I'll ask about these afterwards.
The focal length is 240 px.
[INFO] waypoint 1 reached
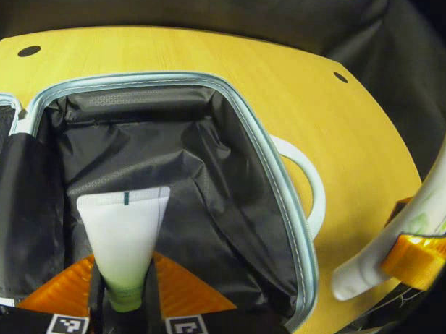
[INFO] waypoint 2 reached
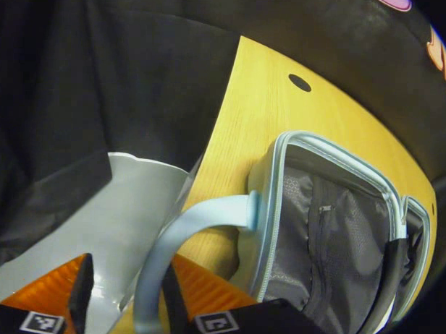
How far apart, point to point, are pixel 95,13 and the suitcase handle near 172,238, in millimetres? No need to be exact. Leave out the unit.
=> 565
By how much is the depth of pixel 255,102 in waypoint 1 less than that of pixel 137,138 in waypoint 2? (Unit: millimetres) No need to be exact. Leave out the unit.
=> 376
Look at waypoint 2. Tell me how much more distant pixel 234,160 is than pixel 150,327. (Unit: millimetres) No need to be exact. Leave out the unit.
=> 139
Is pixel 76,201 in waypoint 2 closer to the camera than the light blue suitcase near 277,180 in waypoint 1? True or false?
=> false
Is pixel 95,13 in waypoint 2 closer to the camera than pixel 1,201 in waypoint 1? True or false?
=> false
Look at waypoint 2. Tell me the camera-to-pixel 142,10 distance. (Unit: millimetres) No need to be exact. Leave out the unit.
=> 400
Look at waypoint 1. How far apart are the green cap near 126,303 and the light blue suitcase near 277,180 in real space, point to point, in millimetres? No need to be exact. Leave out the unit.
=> 165
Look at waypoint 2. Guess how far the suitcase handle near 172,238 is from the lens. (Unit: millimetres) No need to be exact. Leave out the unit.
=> 129
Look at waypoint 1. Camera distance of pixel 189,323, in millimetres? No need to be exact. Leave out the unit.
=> 63
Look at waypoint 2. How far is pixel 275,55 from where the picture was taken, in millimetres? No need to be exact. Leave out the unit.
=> 488
